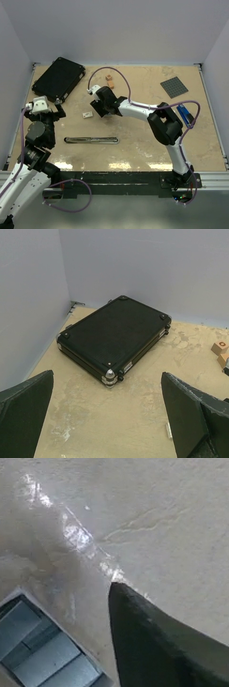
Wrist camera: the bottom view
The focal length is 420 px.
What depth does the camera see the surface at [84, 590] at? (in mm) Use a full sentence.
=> Relative to the camera, the surface at [84, 590] sits at a depth of 183 millimetres.
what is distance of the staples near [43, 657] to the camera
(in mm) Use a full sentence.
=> The photo places the staples near [43, 657] at a depth of 170 millimetres.
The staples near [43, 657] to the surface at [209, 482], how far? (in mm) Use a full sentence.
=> The estimated distance from the surface at [209, 482] to the staples near [43, 657] is 103 millimetres.
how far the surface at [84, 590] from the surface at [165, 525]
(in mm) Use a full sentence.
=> distance from the surface at [84, 590] to the surface at [165, 525] is roughly 44 millimetres
